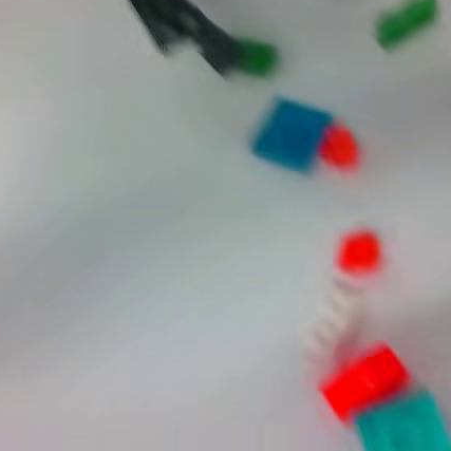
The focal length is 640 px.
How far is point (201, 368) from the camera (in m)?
0.28
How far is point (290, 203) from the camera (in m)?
0.31
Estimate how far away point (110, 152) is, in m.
0.35
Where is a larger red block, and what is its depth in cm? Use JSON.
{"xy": [377, 376], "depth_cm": 25.4}
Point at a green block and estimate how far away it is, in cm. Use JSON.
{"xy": [398, 24], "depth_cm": 32.8}
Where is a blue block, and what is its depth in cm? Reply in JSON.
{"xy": [287, 142], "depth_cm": 31.4}
